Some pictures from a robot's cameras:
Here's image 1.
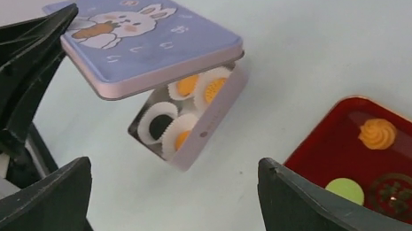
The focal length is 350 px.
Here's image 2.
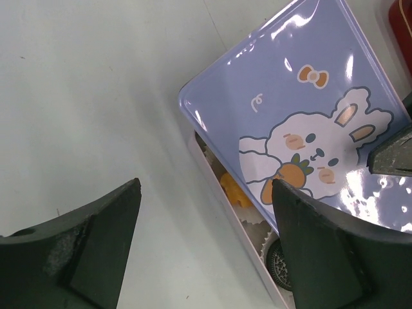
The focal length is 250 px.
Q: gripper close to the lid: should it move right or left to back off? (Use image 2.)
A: left
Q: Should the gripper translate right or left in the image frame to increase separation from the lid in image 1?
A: right
